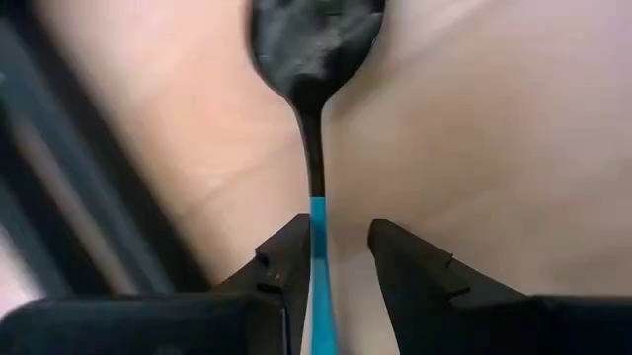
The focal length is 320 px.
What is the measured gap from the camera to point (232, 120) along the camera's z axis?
115 mm

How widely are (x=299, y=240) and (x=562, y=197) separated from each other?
7.4cm

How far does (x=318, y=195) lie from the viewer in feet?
0.335

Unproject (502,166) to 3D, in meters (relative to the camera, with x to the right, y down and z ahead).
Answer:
(0.053, -0.004, 0.091)

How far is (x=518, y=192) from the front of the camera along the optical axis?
0.091 meters

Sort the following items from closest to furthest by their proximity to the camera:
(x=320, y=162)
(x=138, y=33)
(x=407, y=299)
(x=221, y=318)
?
1. (x=221, y=318)
2. (x=407, y=299)
3. (x=320, y=162)
4. (x=138, y=33)

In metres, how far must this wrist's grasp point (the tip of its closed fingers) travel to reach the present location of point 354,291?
0.020

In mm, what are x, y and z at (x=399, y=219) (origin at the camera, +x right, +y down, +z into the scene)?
(26, 12, 103)

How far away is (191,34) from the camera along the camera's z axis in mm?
114

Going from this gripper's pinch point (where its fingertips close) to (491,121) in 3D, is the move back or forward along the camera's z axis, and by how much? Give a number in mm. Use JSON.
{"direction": "back", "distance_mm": 20}

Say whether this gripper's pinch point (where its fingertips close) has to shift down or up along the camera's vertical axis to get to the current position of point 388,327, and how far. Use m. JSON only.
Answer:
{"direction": "down", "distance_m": 0.032}

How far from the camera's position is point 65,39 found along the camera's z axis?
0.131 meters

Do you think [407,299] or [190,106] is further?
[190,106]

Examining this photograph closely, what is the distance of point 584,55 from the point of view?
0.081 metres

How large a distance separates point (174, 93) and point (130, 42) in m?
0.027

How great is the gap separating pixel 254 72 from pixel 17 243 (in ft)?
0.424

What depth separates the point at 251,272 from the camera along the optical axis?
0.070 meters

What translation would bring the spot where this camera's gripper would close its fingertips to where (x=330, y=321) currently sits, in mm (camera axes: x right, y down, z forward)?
(-6, 31, 2)

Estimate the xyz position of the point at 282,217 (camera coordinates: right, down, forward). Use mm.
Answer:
(-13, 13, 116)

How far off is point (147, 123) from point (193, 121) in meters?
0.022

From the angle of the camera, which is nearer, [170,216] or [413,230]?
[413,230]

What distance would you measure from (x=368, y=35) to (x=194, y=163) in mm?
79

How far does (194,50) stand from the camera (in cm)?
11.5

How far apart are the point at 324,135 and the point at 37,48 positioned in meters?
0.118

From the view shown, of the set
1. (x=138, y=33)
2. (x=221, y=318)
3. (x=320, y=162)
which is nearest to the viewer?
(x=221, y=318)

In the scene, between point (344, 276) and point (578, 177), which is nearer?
point (578, 177)

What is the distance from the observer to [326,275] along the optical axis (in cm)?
10.8
